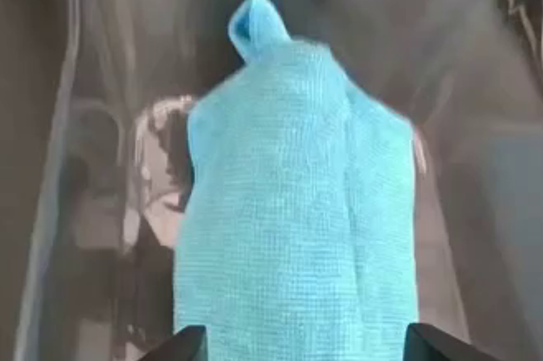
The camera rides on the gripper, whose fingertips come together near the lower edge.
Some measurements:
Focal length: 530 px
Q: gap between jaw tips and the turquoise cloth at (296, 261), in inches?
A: About 2.9 in.
